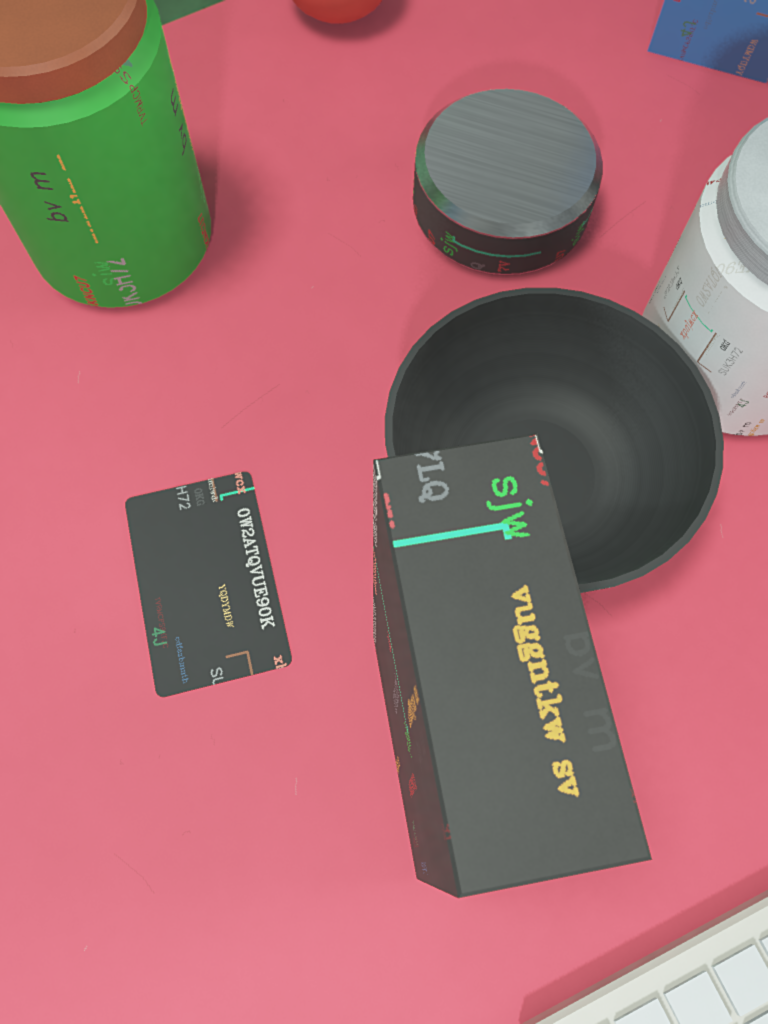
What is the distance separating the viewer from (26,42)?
290 mm

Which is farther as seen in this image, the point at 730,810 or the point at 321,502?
the point at 321,502

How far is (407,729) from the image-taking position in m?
0.23

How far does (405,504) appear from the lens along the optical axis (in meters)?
0.19

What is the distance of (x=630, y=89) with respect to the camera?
0.46m

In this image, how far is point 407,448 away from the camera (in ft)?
1.16

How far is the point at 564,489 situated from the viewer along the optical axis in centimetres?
37.3

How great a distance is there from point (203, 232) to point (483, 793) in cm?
31.2

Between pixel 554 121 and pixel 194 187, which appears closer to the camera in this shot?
pixel 194 187

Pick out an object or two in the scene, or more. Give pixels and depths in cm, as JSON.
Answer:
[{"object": "bowl", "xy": [585, 413], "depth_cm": 38.4}, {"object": "can", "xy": [505, 181], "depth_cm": 39.3}]

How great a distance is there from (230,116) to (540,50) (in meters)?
0.17

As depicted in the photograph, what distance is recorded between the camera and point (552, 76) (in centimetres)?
46.2

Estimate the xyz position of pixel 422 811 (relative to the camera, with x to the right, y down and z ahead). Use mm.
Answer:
(10, 76, 225)

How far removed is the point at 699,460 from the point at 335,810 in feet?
0.63

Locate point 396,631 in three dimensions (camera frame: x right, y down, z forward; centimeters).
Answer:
(0.3, 2.8, 21.2)

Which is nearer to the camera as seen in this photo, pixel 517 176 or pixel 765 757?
pixel 765 757

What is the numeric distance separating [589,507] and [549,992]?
18.2cm

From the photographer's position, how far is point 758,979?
0.970 ft
